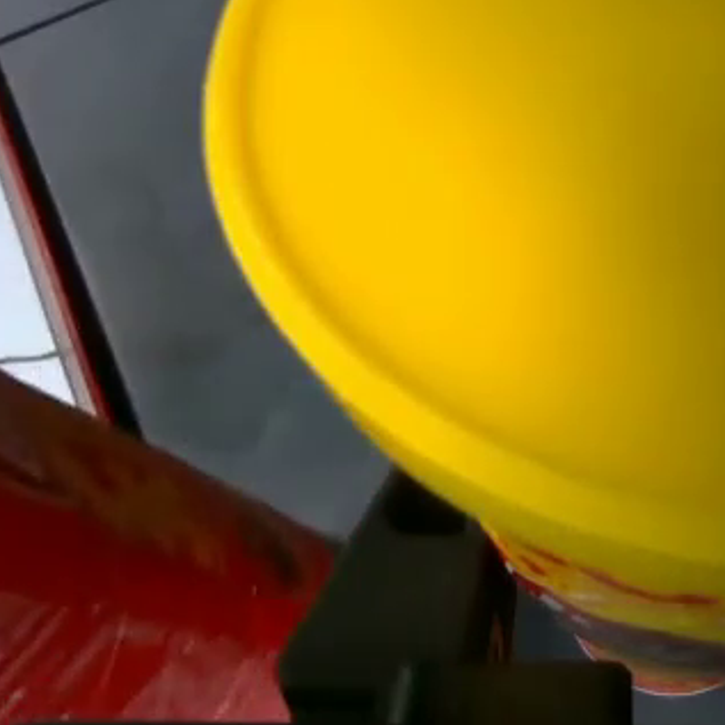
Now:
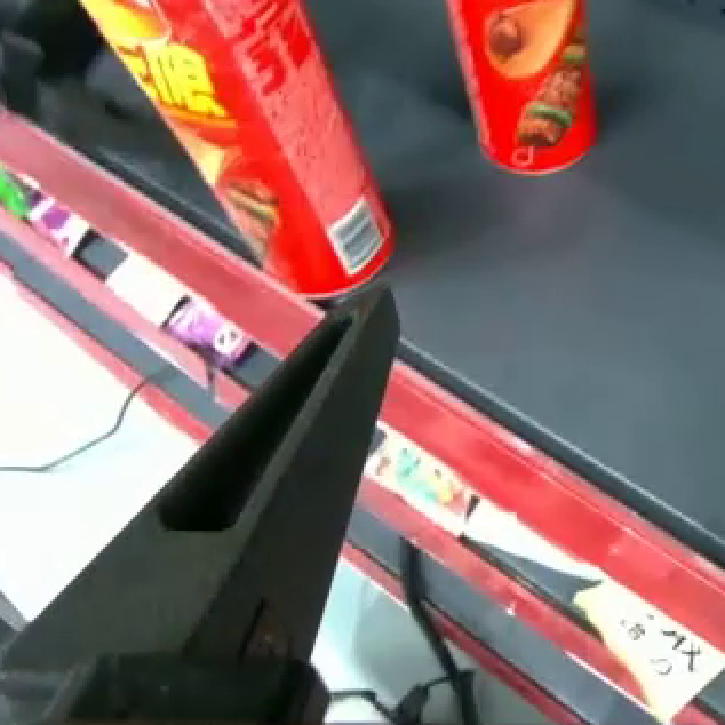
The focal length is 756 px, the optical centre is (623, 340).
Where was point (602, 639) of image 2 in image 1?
out of view
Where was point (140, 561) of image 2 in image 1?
on the gripper
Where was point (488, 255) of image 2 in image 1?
out of view
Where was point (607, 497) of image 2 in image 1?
out of view
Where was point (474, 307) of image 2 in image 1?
out of view
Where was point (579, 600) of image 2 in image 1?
out of view
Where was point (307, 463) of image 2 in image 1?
on the gripper
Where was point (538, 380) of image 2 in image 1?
out of view
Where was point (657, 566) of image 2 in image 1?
out of view
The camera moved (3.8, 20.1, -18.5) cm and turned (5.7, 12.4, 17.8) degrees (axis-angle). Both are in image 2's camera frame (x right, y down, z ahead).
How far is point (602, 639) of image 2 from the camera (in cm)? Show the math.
Match in image 1: out of view, so can't triangulate
Depth by eye ≈ 65.3 cm
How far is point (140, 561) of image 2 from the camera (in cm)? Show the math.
Match in image 1: it moves with the camera, so can't triangulate
Depth by eye ≈ 7.2 cm
